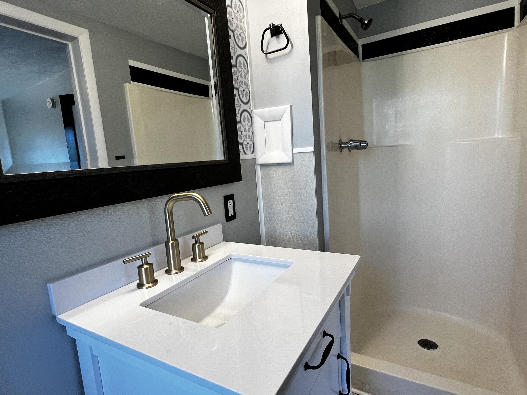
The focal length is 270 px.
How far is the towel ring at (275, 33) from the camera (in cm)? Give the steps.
Edges: (273, 23), (273, 53)
Real size ≈ 13.4 cm
Apparent size = 53 - 23 = 30 px
Depth = focal length * real size / apparent size = 270 * 13.4 / 30 = 120.6 cm
